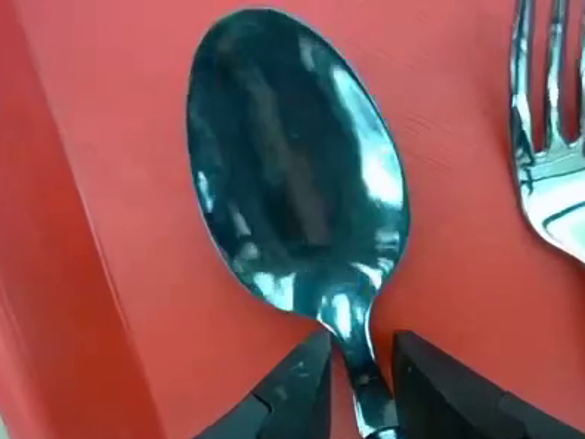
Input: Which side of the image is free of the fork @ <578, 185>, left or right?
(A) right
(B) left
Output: B
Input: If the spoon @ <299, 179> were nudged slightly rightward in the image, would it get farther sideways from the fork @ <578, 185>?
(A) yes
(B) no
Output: B
